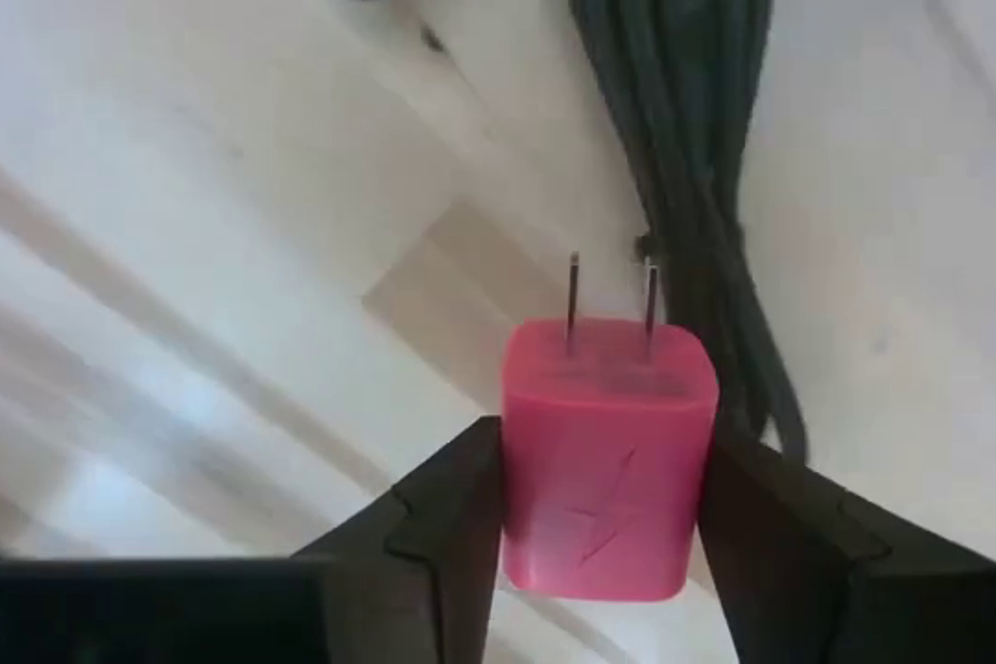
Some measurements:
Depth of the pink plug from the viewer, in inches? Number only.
3.5

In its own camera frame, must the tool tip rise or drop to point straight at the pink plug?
up

